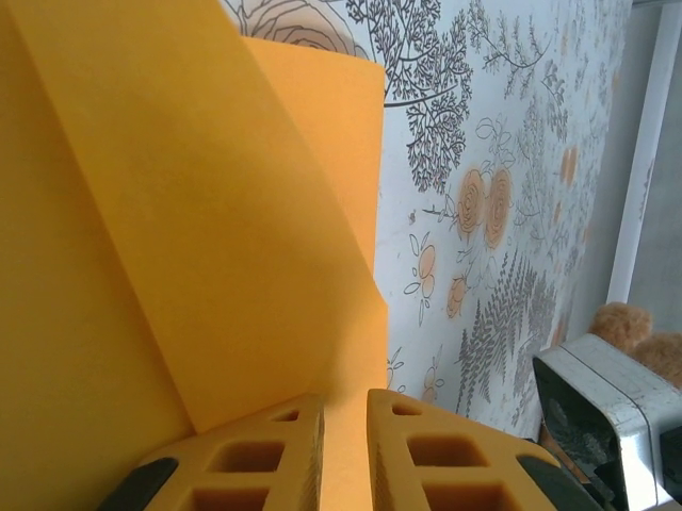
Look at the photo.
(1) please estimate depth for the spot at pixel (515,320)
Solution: 28.1 centimetres.
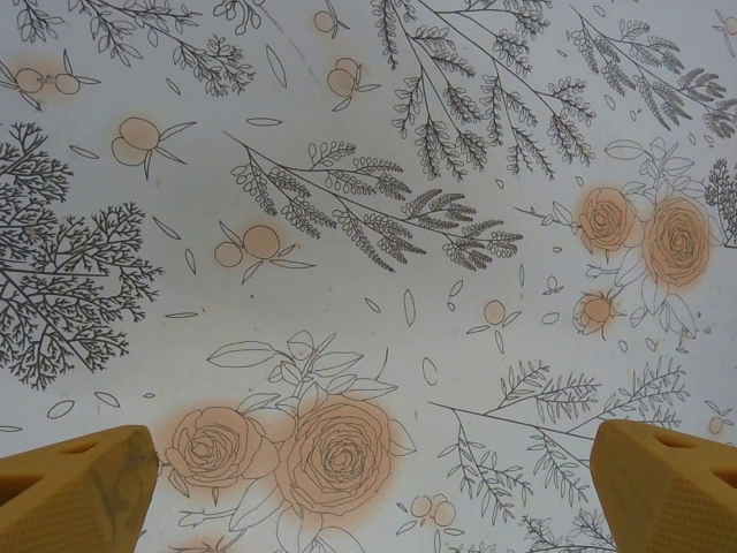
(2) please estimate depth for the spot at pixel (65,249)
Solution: 13.0 centimetres.
